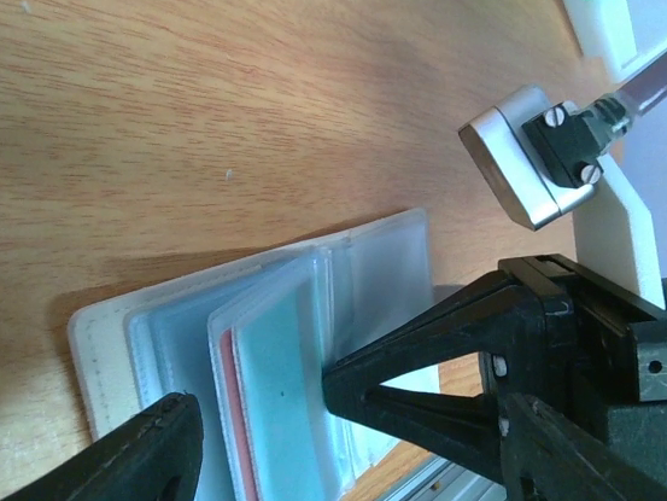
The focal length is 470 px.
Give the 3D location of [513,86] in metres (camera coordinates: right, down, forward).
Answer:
(0.119, -0.108, 0.308)

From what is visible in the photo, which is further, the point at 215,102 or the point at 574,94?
the point at 574,94

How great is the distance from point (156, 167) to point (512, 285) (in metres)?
0.122

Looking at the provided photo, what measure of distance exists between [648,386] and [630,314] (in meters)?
0.022

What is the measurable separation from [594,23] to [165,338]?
39.2 cm

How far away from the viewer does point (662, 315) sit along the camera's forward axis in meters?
0.115

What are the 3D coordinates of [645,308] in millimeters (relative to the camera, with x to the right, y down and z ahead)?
(82, 15, 120)

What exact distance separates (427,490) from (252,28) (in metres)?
0.261

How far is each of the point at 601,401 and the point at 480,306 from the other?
0.148 feet

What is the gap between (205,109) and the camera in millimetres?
136

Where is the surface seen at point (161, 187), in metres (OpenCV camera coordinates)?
(-0.046, -0.017, 0.127)

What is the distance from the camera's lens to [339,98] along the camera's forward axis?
179 mm

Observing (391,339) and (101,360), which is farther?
(391,339)

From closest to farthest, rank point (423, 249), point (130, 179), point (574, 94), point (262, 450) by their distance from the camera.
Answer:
point (130, 179) < point (262, 450) < point (423, 249) < point (574, 94)

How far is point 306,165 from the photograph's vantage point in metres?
0.168

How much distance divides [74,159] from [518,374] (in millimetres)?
133

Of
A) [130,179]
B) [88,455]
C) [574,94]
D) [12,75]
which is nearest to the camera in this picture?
[88,455]

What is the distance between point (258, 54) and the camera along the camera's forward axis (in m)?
0.149

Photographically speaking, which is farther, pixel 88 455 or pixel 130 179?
pixel 130 179

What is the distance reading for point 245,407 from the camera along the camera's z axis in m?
0.140

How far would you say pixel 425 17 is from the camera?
0.725 feet

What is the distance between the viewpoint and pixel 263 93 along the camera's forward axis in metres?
0.151

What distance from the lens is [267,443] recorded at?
0.146 m
